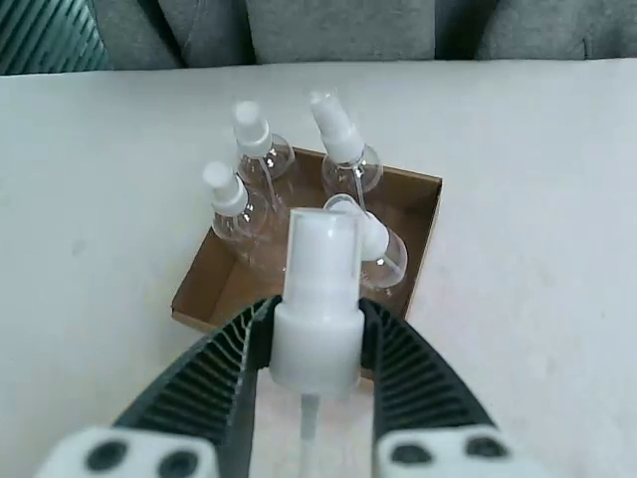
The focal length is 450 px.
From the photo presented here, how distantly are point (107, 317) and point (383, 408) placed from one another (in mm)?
400

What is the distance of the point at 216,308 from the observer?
38.3 cm

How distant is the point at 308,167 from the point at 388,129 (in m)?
0.097

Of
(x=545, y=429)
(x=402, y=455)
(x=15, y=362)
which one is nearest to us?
(x=402, y=455)

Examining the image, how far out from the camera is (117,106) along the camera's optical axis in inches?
20.88

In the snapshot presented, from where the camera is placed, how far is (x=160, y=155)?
49.2cm

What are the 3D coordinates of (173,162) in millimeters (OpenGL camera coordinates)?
(-164, 82, -485)

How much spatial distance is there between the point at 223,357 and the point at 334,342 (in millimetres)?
30

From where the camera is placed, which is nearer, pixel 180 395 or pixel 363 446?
pixel 180 395

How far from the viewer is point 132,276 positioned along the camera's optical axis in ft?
1.435

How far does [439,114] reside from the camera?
16.69 inches

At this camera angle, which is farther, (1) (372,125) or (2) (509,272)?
(1) (372,125)

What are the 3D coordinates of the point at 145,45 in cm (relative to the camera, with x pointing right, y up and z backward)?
(-20.8, 22.4, -52.1)

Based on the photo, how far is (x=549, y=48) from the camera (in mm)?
438

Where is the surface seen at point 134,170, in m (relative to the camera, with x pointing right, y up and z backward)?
(-0.207, 0.074, -0.489)

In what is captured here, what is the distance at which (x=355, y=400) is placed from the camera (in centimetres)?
32.0

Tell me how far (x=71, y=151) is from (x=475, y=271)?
1.497ft

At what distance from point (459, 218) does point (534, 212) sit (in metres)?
0.058

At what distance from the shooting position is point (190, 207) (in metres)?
0.459

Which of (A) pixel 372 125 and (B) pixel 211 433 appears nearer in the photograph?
(B) pixel 211 433

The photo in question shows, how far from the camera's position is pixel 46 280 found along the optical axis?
45.1 centimetres

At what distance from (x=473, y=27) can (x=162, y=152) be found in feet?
1.151

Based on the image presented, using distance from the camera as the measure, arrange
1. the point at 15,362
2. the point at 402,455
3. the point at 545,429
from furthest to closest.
1. the point at 15,362
2. the point at 545,429
3. the point at 402,455
